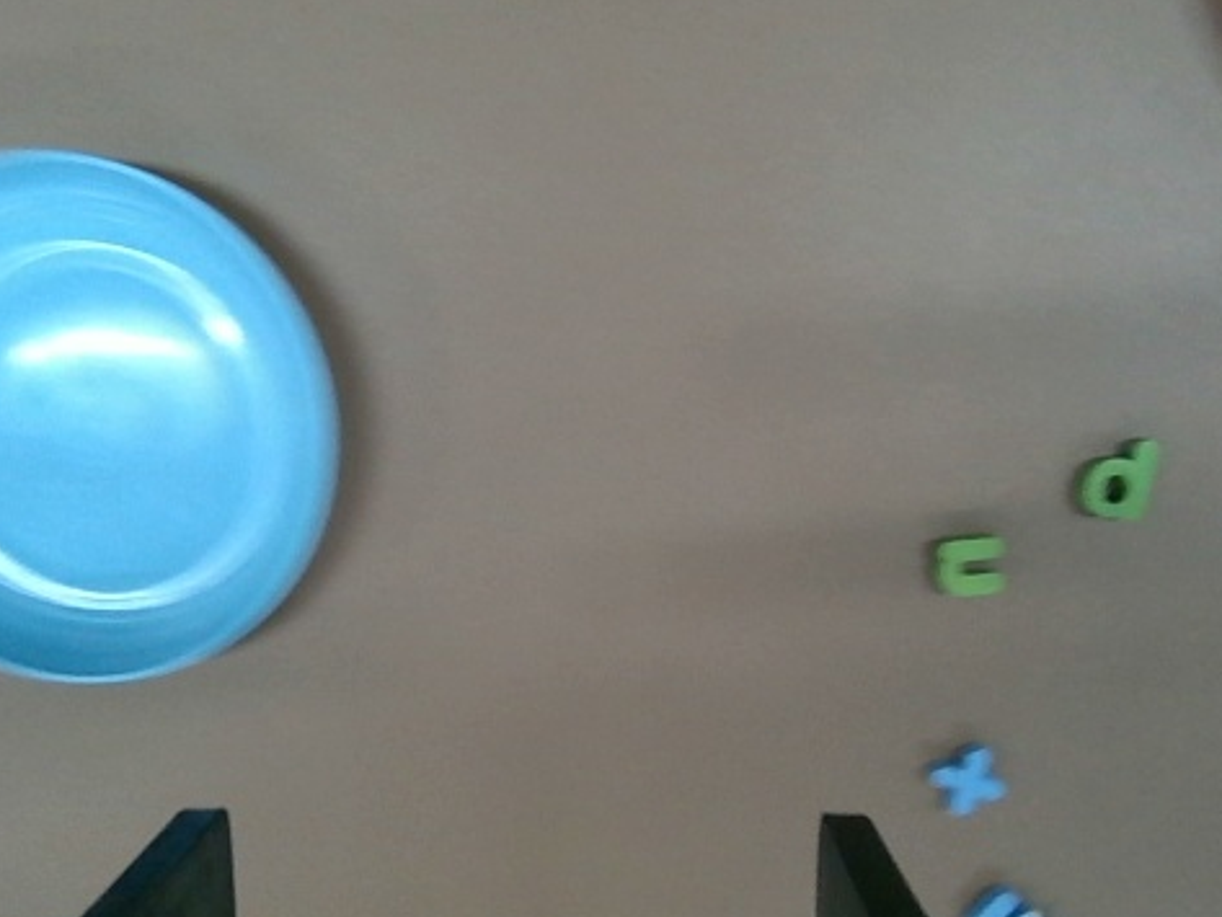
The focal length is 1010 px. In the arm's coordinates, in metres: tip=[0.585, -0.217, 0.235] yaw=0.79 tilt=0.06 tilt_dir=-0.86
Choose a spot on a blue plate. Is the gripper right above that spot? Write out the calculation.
Blue plate: at (65, 409)
Where the gripper would land: (564, 556)
Offset right in the picture ≈ -0.193 m
Offset up in the picture ≈ 0.065 m
Picture right, in the arm's axes = (cos(yaw), sin(yaw)) = (cos(0.79), sin(0.79)) = (0.704, 0.710)
Picture up, in the arm's axes = (-sin(yaw), cos(yaw)) = (-0.710, 0.704)
Move = offset right × picture right + offset up × picture up = -0.193 × (0.704, 0.710) + 0.065 × (-0.710, 0.704) = (-0.182, -0.091) m
Target = tip + move = (0.585, -0.217) + (-0.182, -0.091) = (0.403, -0.308) m
Length of the move = √((-0.182)² + (-0.091)²) = 0.203 m
Lined up (within 0.02 m)? 0.203 ≥ 0.02, so no
